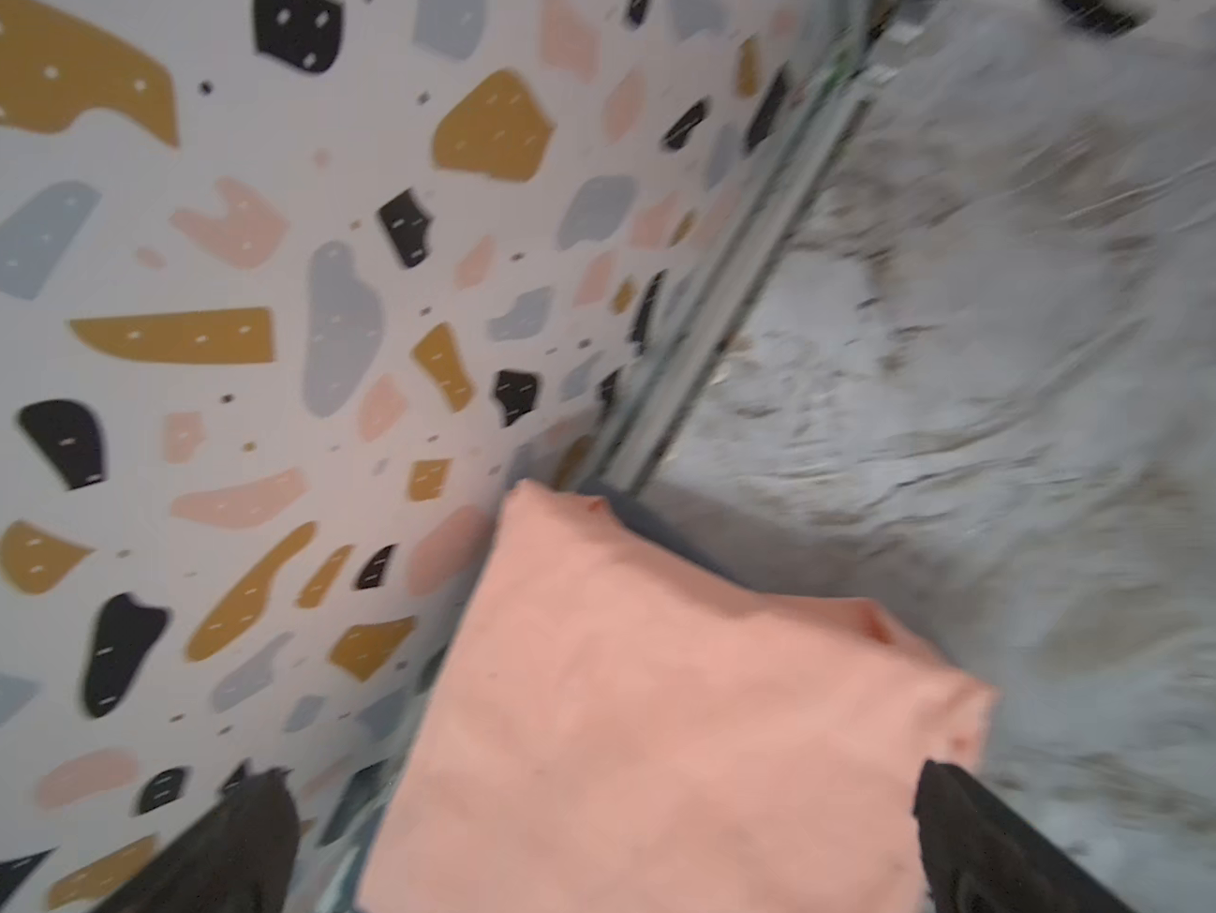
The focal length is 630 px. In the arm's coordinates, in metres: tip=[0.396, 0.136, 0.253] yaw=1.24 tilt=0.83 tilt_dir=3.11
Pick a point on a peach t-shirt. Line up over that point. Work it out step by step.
Peach t-shirt: at (672, 756)
Going straight down, the gripper lands at: (741, 724)
Offset right in the picture ≈ -0.031 m
Offset up in the picture ≈ -0.013 m
Picture right, in the arm's axes = (cos(yaw), sin(yaw)) = (cos(1.24), sin(1.24)) = (0.325, 0.946)
Picture up, in the arm's axes = (-sin(yaw), cos(yaw)) = (-0.946, 0.325)
Move = offset right · picture right + offset up · picture up = -0.031 · (0.325, 0.946) + (-0.013) · (-0.946, 0.325) = (0.002, -0.034) m
Goal = tip + move = (0.396, 0.136) + (0.002, -0.034) = (0.398, 0.102) m
Distance to move = √(0.002² + (-0.034)²) = 0.034 m
Already lined up (within 0.02 m)? 0.034 ≥ 0.02, so no
